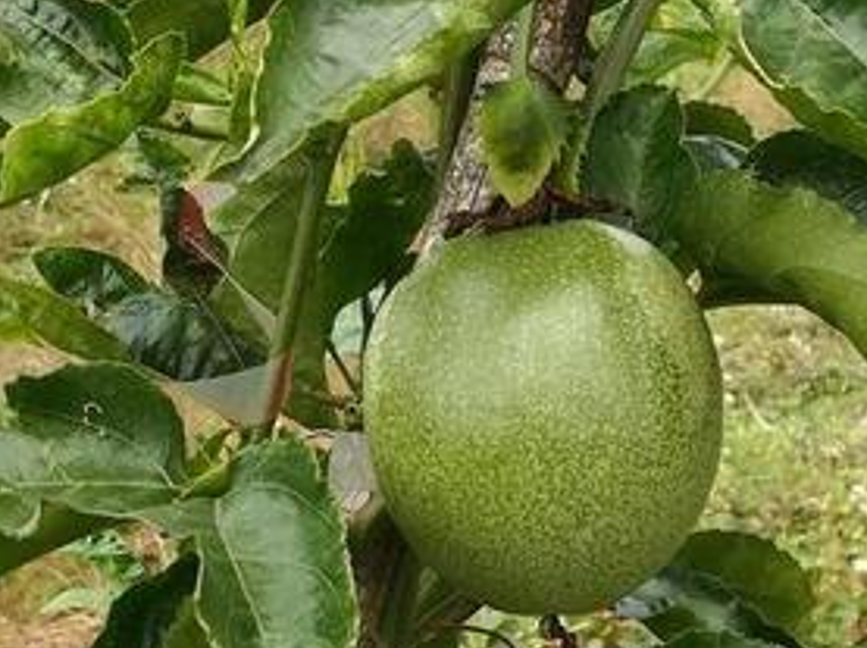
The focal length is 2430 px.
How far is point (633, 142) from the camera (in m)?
0.498
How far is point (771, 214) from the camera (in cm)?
46.6
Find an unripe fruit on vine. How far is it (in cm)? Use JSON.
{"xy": [543, 414], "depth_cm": 45.5}
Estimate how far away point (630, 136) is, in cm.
49.8
